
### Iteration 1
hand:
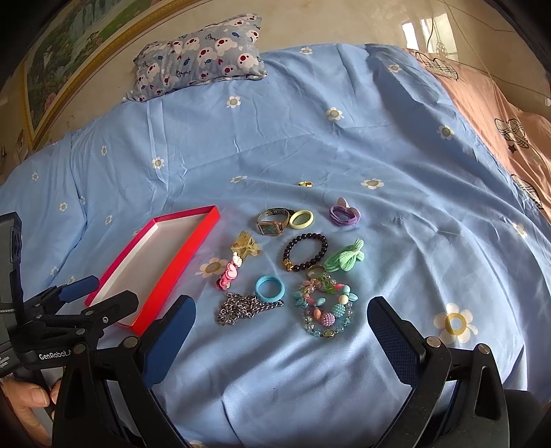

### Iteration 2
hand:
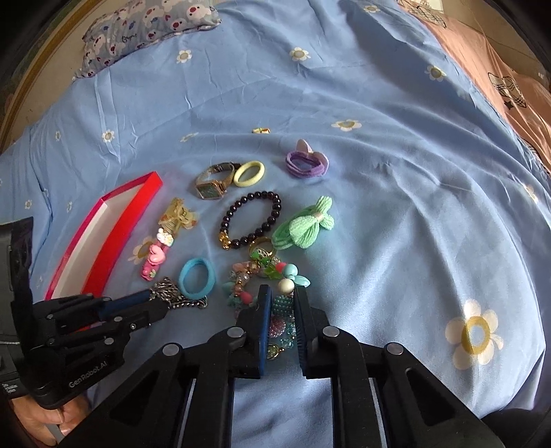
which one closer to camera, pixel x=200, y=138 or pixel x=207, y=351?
pixel x=207, y=351

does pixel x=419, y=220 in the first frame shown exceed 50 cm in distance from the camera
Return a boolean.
False

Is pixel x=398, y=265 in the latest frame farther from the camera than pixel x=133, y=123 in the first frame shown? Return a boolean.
False

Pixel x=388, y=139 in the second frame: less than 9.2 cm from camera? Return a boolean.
False

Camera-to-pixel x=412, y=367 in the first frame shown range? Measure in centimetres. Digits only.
5.7

